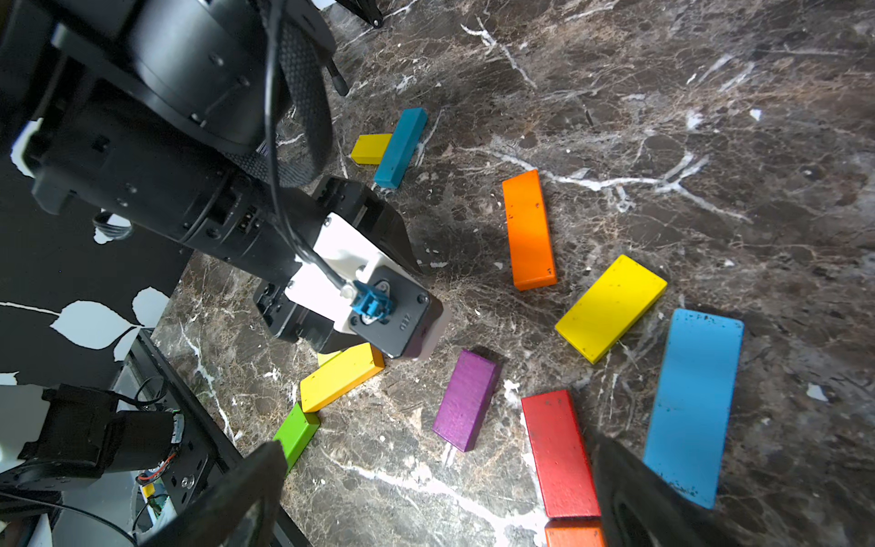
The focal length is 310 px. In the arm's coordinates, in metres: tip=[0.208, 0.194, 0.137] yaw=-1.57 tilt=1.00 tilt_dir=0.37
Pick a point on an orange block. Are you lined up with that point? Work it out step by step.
Orange block: pixel (533, 266)
Spot straight below the gripper: (529, 447)
Gap right in the picture ≈ 0.017 m
Gap up in the picture ≈ 0.108 m
Picture right, in the arm's axes = (cos(yaw), sin(yaw)) = (cos(-1.57), sin(-1.57)) = (0.001, -1.000)
Picture up, in the arm's axes = (-sin(yaw), cos(yaw)) = (1.000, 0.001)
Move = gap right × picture right + gap up × picture up = 0.017 × (0.001, -1.000) + 0.108 × (1.000, 0.001) = (0.108, -0.017) m
Goal = tip + move = (0.208, 0.194) + (0.108, -0.017) = (0.316, 0.177) m
Distance to move = √(0.108² + (-0.017)²) = 0.109 m
Lined up (within 0.02 m)? 0.109 ≥ 0.02, so no
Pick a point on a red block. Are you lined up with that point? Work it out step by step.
Red block: pixel (551, 418)
Spot straight below the gripper: (529, 447)
Gap right in the picture ≈ 0.015 m
Gap up in the picture ≈ 0.014 m
Picture right, in the arm's axes = (cos(yaw), sin(yaw)) = (cos(-1.57), sin(-1.57)) = (0.001, -1.000)
Picture up, in the arm's axes = (-sin(yaw), cos(yaw)) = (1.000, 0.001)
Move = gap right × picture right + gap up × picture up = 0.015 × (0.001, -1.000) + 0.014 × (1.000, 0.001) = (0.014, -0.015) m
Goal = tip + move = (0.208, 0.194) + (0.014, -0.015) = (0.222, 0.179) m
Distance to move = √(0.014² + (-0.015)²) = 0.021 m
Lined up (within 0.02 m)? 0.021 ≥ 0.02, so no
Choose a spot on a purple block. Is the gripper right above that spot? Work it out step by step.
Purple block: pixel (466, 397)
Spot straight below the gripper: (529, 447)
Gap right in the picture ≈ -0.040 m
Gap up in the picture ≈ 0.028 m
Picture right, in the arm's axes = (cos(yaw), sin(yaw)) = (cos(-1.57), sin(-1.57)) = (0.001, -1.000)
Picture up, in the arm's axes = (-sin(yaw), cos(yaw)) = (1.000, 0.001)
Move = gap right × picture right + gap up × picture up = -0.040 × (0.001, -1.000) + 0.028 × (1.000, 0.001) = (0.028, 0.040) m
Goal = tip + move = (0.208, 0.194) + (0.028, 0.040) = (0.236, 0.234) m
Distance to move = √(0.028² + 0.040²) = 0.049 m
Lined up (within 0.02 m)? 0.049 ≥ 0.02, so no
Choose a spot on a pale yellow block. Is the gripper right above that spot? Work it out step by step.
Pale yellow block: pixel (627, 289)
Spot straight below the gripper: (529, 447)
Gap right in the picture ≈ 0.070 m
Gap up in the picture ≈ 0.081 m
Picture right, in the arm's axes = (cos(yaw), sin(yaw)) = (cos(-1.57), sin(-1.57)) = (0.001, -1.000)
Picture up, in the arm's axes = (-sin(yaw), cos(yaw)) = (1.000, 0.001)
Move = gap right × picture right + gap up × picture up = 0.070 × (0.001, -1.000) + 0.081 × (1.000, 0.001) = (0.081, -0.070) m
Goal = tip + move = (0.208, 0.194) + (0.081, -0.070) = (0.289, 0.124) m
Distance to move = √(0.081² + (-0.070)²) = 0.107 m
Lined up (within 0.02 m)? 0.107 ≥ 0.02, so no
